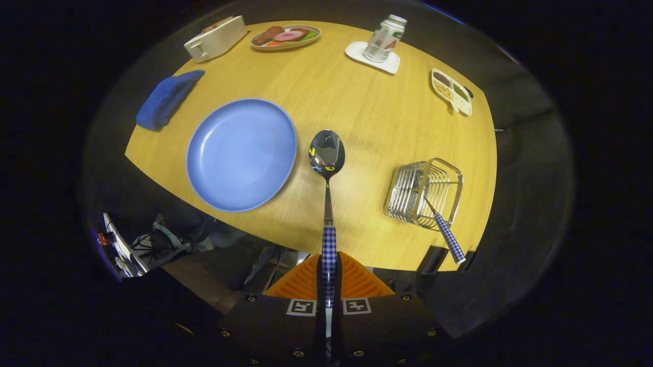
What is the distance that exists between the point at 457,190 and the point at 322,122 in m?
0.25

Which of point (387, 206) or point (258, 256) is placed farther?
point (258, 256)

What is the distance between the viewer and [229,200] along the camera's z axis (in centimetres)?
23.4

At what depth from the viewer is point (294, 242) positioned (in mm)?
256

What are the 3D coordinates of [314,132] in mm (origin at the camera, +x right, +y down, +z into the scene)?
(-26, -112, 266)

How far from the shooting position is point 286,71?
0.26m

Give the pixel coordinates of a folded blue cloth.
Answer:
[166, 99]

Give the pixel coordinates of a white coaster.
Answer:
[390, 66]

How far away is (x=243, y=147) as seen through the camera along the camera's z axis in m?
0.24

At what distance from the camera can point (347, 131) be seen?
27.2 cm

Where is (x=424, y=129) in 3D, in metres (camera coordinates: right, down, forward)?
(0.198, -0.146, 0.287)

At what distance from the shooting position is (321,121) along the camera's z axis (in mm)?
268

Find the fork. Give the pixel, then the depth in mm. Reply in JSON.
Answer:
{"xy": [449, 236], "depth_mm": 152}

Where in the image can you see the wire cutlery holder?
(425,193)

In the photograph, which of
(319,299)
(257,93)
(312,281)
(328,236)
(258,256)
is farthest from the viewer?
(258,256)

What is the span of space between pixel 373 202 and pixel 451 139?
25.8cm

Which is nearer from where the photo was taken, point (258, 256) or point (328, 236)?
point (328, 236)

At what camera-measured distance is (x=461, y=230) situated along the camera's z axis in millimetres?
283

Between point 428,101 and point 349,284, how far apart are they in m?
0.43

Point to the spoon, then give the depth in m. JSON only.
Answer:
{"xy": [327, 168], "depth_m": 0.176}

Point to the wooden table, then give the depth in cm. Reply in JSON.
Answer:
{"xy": [357, 112], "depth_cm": 27.5}

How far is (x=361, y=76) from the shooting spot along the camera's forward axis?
27.8cm

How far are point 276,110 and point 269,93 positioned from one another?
0.249ft
